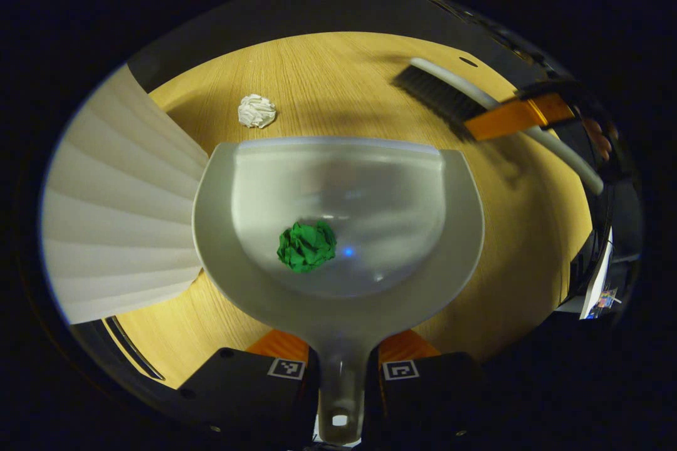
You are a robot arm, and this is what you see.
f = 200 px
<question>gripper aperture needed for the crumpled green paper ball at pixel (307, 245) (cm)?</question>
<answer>4.8 cm</answer>
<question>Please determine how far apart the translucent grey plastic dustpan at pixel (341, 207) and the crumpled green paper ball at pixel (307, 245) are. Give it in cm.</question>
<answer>4.5 cm</answer>
